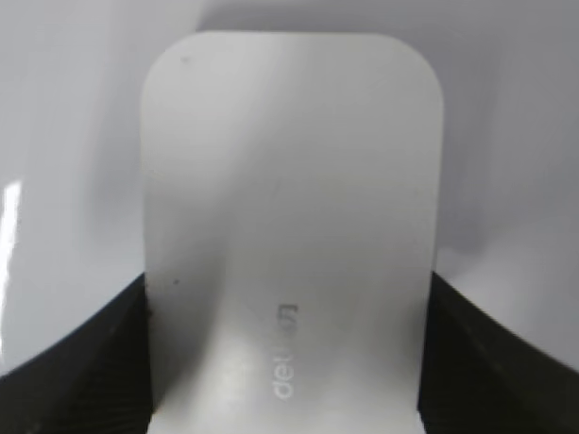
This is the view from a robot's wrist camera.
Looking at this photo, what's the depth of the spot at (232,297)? About 100 mm
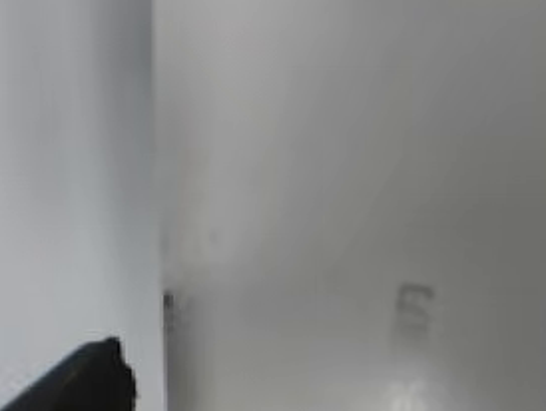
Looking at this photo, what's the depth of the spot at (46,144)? About 155 mm
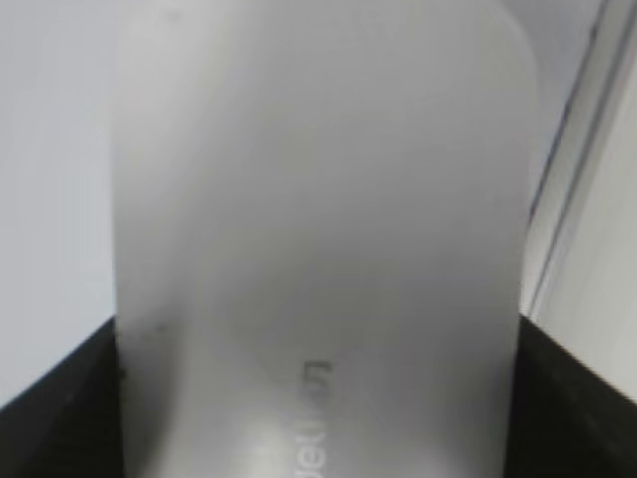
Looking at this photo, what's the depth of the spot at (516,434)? About 99 mm
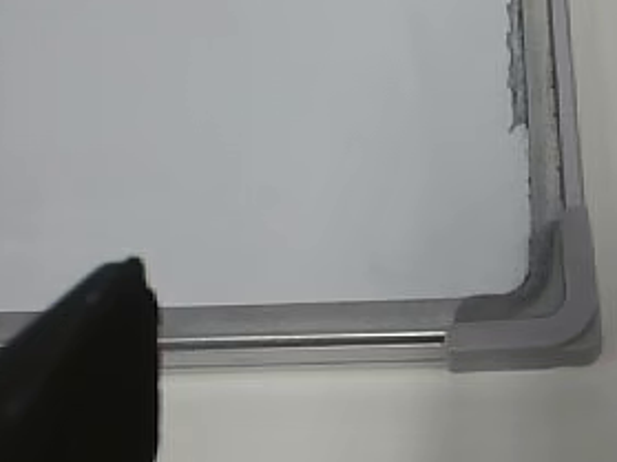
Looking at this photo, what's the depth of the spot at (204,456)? About 344 mm
